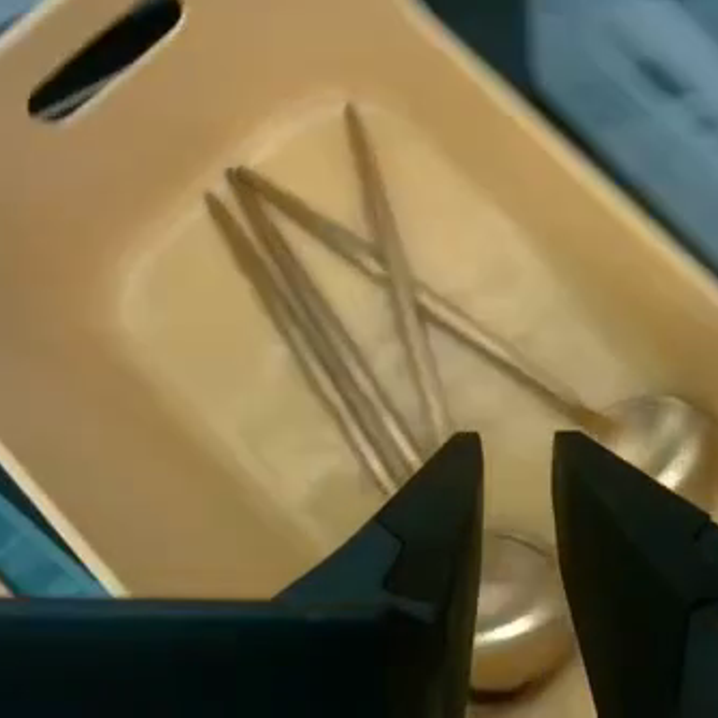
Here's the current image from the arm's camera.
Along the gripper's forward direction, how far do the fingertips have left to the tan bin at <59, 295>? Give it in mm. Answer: 89 mm
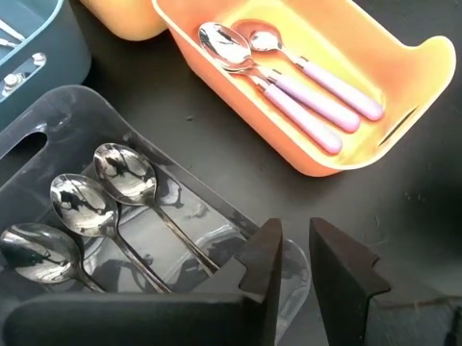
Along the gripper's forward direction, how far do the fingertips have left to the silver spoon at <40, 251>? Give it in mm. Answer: 90 mm
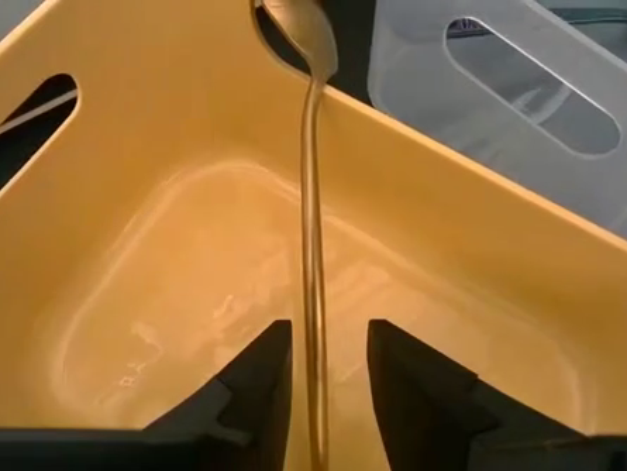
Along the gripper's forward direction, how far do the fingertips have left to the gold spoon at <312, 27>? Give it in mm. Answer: 46 mm
